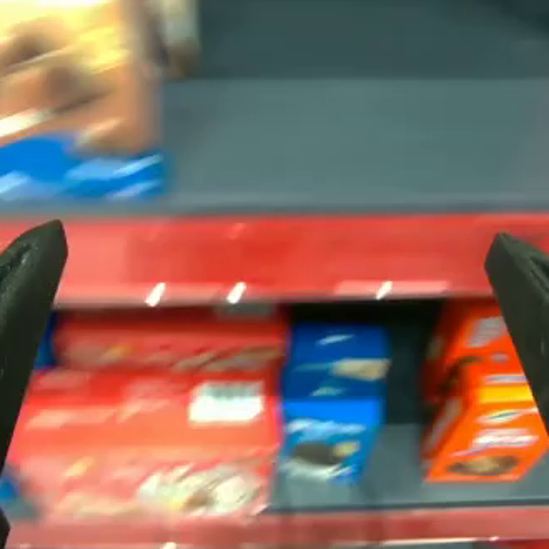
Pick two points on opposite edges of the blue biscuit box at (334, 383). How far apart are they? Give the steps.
True size ≈ 16.2 cm
Edge pixels: (326, 480), (339, 324)
Size in pixels = √((339 - 326)² + (480 - 324)²) = 157 px
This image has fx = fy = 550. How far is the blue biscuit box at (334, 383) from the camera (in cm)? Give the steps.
Distance = focal length × true size / size in pixels = 550 × 16.2 / 157 = 56.8 cm
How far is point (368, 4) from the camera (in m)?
0.427
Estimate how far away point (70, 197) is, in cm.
25.3
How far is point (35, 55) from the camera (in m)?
0.208
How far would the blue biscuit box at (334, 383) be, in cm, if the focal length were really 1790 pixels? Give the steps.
Distance = focal length × true size / size in pixels = 1790 × 16.2 / 157 = 184.7 cm
